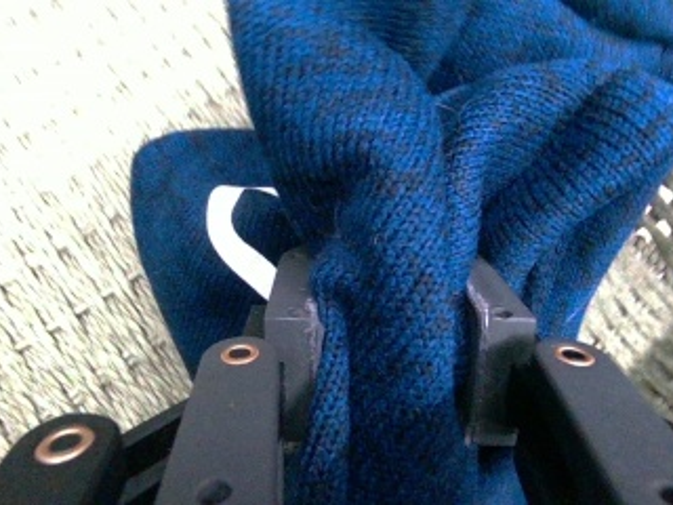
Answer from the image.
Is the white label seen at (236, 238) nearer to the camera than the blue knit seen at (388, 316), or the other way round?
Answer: blue knit
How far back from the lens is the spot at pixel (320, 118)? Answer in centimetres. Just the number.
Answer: 7.8
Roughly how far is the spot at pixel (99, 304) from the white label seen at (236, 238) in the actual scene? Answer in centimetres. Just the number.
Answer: 7.9
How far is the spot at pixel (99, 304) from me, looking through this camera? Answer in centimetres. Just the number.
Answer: 16.6
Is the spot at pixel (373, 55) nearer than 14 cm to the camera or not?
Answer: Yep.
